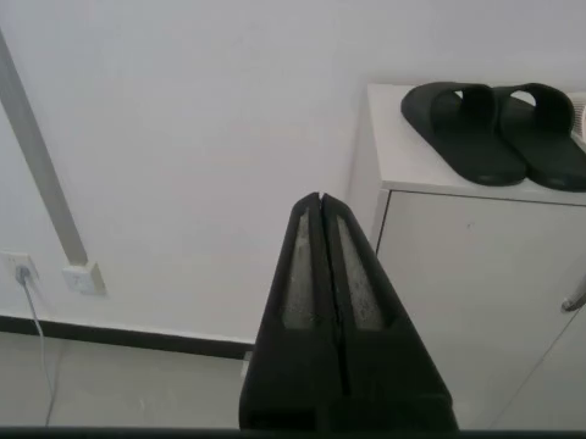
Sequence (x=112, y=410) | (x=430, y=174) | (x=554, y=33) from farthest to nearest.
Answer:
(x=112, y=410)
(x=554, y=33)
(x=430, y=174)

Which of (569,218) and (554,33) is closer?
(569,218)

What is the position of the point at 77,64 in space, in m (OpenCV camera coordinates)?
(-0.296, -0.214, 0.538)

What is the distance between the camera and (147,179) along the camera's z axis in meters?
0.65

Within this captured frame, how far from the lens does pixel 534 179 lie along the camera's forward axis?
1.102 feet

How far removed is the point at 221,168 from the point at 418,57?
0.32 m

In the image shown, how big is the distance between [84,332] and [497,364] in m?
0.86

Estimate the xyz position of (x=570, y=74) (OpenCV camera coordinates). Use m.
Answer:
(0.364, -0.189, 0.516)

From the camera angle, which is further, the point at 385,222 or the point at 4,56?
the point at 4,56

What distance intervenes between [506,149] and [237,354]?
746 mm

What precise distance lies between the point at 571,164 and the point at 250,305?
62.6 centimetres

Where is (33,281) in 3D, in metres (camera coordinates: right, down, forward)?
(-0.552, 0.131, 0.827)

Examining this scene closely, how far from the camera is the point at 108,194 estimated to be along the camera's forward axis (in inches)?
26.41

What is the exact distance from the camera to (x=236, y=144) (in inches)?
23.55

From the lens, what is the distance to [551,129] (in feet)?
1.29

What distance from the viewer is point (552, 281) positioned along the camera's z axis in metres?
0.39

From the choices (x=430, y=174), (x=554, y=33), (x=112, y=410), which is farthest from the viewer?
(x=112, y=410)

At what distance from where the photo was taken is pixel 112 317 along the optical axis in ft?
2.91

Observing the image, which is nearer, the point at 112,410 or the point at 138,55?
the point at 138,55

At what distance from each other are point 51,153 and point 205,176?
9.88 inches

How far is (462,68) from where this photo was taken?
0.52m

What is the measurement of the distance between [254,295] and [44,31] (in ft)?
1.82

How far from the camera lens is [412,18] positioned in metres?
0.49
